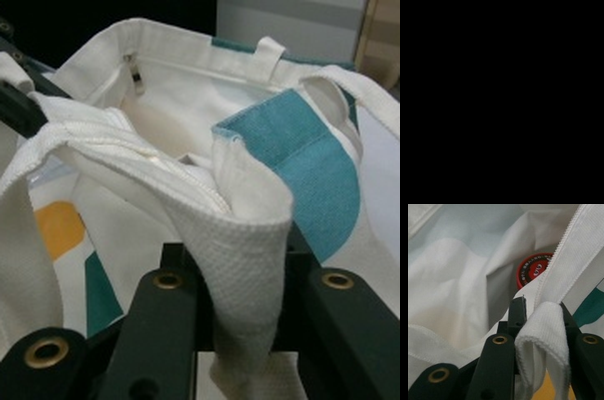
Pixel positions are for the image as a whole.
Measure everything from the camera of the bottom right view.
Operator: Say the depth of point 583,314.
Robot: 22.0 cm
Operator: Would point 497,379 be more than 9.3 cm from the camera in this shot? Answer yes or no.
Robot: No
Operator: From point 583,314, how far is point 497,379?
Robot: 19.7 cm
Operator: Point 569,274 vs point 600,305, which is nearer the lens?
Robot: Point 569,274
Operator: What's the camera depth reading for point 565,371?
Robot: 6.3 cm
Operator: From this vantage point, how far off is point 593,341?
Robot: 6.7 cm
